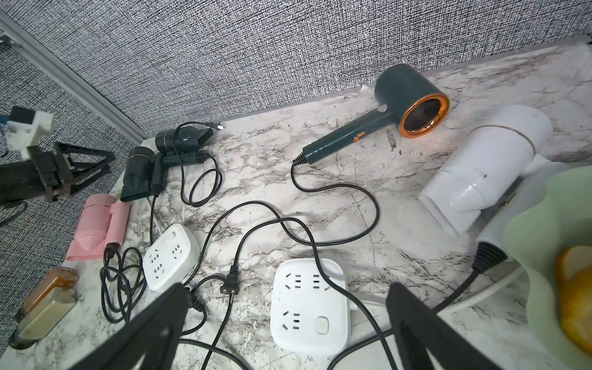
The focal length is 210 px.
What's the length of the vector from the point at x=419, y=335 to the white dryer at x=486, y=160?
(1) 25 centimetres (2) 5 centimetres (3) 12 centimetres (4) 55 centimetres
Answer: (1)
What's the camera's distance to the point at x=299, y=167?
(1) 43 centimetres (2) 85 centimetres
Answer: (1)
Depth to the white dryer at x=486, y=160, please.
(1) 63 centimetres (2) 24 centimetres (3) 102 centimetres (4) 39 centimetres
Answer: (2)
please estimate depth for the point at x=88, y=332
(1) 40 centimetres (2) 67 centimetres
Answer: (1)
